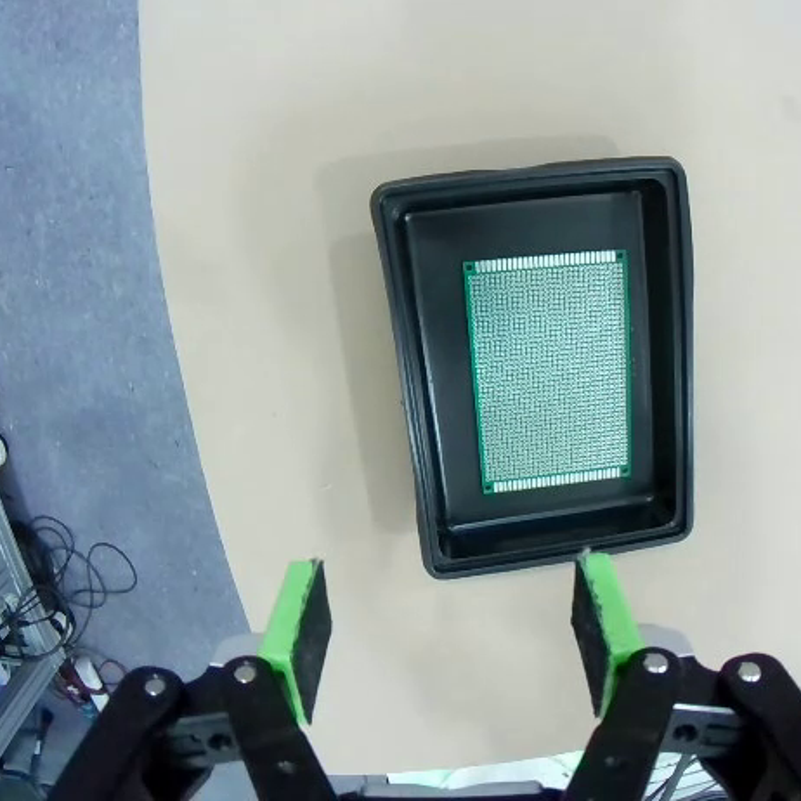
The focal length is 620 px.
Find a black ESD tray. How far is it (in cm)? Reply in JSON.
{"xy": [441, 221], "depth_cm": 27.9}
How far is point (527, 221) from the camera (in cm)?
28.0
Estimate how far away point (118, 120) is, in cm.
101.2
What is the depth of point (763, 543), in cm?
34.4
